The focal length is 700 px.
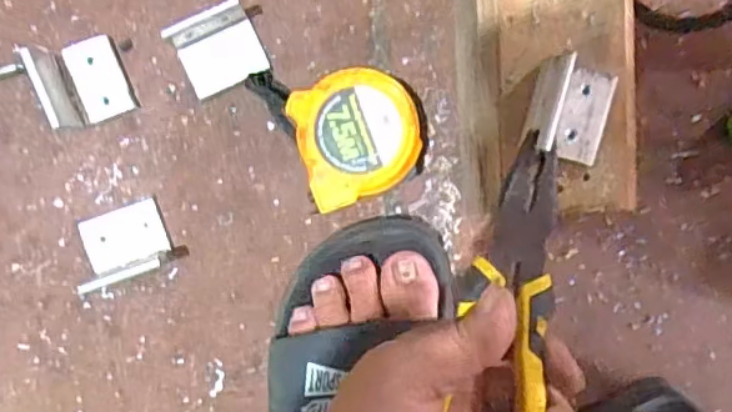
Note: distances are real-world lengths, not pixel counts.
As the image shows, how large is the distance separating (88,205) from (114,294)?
0.06m

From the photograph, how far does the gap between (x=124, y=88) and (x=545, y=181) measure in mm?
250

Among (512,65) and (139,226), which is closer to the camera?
(512,65)

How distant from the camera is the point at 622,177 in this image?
14.03 inches

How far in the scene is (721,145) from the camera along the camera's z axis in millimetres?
434

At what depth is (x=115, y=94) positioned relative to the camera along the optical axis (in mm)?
412

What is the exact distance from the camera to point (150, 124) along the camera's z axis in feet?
1.37

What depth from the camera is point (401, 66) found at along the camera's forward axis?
426mm

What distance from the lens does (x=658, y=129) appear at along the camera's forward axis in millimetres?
434

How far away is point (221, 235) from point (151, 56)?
11.3 centimetres

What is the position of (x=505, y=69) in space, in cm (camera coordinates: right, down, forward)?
(6.9, -6.8, 35.0)

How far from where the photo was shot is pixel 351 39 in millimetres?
422

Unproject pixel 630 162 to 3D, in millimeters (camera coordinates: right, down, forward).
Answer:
(135, -22, 358)

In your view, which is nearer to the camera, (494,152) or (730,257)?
(494,152)

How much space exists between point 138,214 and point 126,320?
0.217 feet

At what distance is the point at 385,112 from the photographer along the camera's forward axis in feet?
1.27

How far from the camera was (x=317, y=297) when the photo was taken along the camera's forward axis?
0.40m

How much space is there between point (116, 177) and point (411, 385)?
0.747 feet

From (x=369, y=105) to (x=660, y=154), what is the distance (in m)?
0.19

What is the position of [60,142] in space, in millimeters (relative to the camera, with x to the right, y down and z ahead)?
(-179, -37, 410)

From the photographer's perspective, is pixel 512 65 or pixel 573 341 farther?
pixel 573 341
